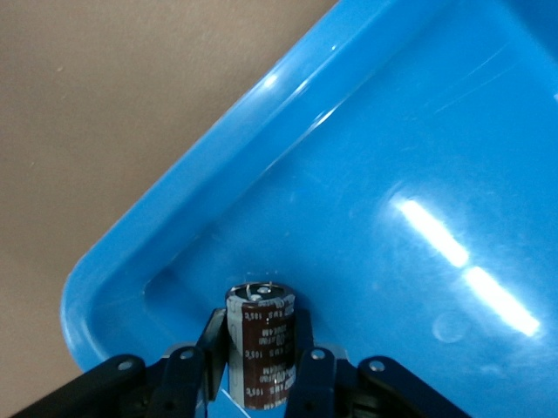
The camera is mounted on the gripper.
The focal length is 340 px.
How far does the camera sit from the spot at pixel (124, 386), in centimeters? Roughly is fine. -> 10 centimeters.
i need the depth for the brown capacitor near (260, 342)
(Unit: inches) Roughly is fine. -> I'd say 5 inches.
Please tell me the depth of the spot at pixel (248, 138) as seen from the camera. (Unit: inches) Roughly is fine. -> Roughly 5 inches from the viewpoint.
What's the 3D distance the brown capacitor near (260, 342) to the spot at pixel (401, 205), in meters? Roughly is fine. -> Roughly 0.09 meters in a straight line.
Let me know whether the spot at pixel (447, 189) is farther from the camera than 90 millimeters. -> yes
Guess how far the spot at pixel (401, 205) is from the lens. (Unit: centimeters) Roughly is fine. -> 15 centimeters, roughly.
